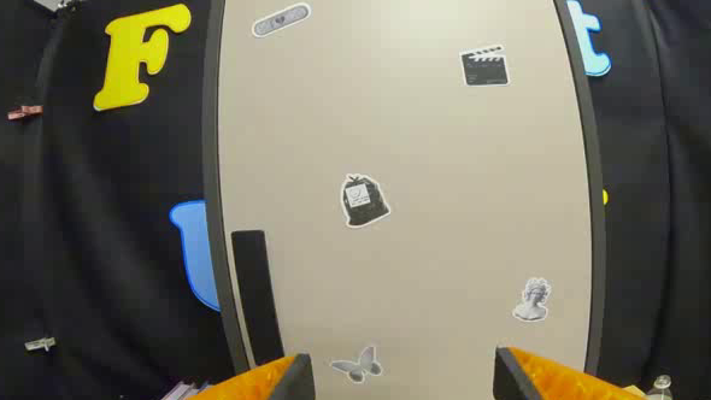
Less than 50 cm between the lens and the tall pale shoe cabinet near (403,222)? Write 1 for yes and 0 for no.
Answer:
1
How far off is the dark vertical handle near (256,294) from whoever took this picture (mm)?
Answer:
372 mm
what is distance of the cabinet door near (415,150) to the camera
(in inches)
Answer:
14 in
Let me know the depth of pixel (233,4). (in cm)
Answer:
39 cm
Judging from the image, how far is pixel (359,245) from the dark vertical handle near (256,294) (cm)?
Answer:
12 cm
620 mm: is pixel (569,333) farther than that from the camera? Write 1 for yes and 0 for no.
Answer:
0
